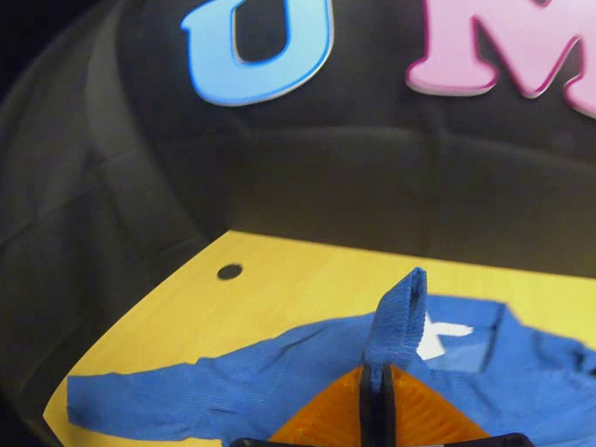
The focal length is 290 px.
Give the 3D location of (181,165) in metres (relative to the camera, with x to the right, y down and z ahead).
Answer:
(-0.304, -0.169, 0.665)

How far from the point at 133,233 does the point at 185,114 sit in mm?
397

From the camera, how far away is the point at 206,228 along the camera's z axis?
2.604 ft

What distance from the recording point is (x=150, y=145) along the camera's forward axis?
68.4 centimetres

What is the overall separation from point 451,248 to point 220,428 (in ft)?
1.601

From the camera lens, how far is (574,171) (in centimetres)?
24.6

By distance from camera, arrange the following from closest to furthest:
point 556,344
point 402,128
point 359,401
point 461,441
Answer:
point 461,441
point 359,401
point 556,344
point 402,128

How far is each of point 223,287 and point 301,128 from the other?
364mm

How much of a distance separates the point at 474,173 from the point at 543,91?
18.3 centimetres

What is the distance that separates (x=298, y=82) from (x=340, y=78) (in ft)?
0.240

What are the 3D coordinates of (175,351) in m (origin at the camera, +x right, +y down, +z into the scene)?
(-0.219, 0.224, 0.392)

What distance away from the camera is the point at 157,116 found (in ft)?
1.988

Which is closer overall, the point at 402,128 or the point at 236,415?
the point at 236,415

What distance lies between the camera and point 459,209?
1.302 ft

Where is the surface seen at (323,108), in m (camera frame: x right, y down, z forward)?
(0.030, -0.212, 0.420)

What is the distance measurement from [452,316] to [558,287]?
220 millimetres

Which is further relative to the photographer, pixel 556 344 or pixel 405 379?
pixel 556 344

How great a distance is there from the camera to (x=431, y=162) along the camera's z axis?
14.94 inches

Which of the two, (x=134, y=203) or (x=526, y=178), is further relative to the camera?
(x=134, y=203)

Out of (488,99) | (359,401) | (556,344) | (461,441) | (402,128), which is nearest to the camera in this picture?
(461,441)

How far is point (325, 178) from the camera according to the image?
0.498m

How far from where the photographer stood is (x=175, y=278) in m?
0.599

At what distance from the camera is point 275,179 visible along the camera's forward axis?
553mm
